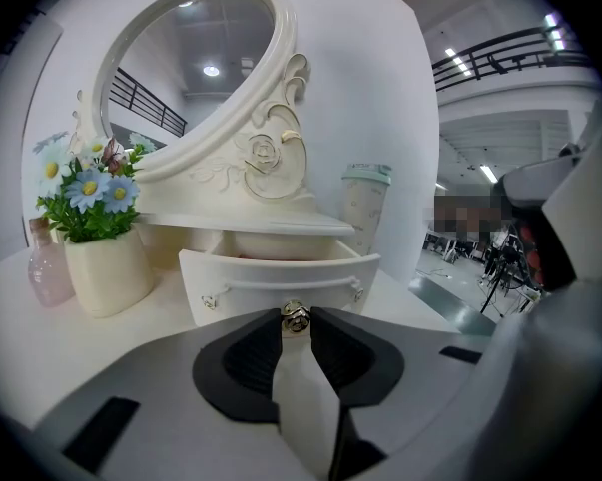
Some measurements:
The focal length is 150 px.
distance from the little metal knob at pixel x=296, y=317 to pixel x=162, y=201 - 11.9 inches
the little metal knob at pixel x=296, y=317 z distance from camera - 4.0 inches
estimated depth of pixel x=217, y=202 - 9.6 inches
spatial distance pixel x=222, y=143 to pixel x=217, y=202 - 4.2 inches
